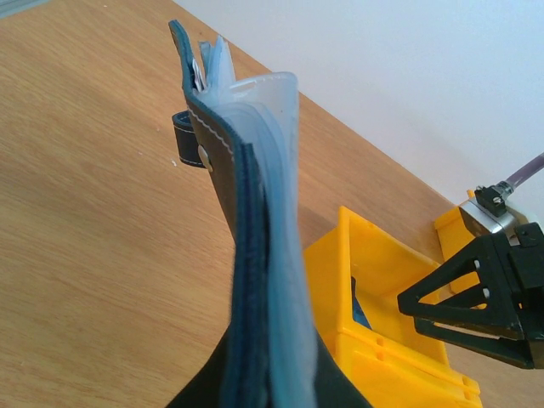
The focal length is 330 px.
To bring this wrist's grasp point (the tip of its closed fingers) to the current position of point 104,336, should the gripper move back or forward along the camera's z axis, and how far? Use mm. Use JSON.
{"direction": "forward", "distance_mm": 115}

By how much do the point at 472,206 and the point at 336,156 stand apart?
10.07 inches

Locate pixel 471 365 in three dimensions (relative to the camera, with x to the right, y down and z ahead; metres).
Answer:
(0.248, 0.201, 0.405)

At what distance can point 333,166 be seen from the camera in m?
0.492

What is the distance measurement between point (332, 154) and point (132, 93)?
0.296 metres

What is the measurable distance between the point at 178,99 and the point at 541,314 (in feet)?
1.235

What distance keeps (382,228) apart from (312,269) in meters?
0.215

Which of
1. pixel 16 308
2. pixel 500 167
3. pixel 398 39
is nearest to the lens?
pixel 16 308

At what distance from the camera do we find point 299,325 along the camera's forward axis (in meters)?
0.074

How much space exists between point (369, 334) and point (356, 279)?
139 mm

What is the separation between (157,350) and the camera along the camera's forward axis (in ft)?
0.732

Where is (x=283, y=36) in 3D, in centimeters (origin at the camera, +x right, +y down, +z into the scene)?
(2.2, -25.9, 51.8)

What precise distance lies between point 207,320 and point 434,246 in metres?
0.415

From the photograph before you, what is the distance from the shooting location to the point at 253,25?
515 mm

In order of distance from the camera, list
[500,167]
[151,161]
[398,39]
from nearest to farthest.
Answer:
[151,161], [398,39], [500,167]

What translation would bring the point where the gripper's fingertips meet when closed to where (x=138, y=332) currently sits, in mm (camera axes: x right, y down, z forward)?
(-89, 55, 127)

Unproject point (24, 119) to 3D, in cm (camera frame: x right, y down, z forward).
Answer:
(-19.6, -6.6, 26.3)

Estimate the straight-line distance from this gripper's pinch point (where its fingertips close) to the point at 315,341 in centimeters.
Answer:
2.9

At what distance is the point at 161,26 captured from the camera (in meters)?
0.450

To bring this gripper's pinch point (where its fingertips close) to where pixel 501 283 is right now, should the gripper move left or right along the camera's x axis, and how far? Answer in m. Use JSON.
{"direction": "right", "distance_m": 0.150}

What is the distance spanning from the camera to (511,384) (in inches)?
16.86

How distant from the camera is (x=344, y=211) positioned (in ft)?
0.984

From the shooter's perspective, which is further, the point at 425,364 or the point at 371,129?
the point at 371,129

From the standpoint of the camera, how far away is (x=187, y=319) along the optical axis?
24.6 cm

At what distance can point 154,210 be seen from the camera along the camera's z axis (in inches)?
11.15

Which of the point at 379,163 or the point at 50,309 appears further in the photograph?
the point at 379,163
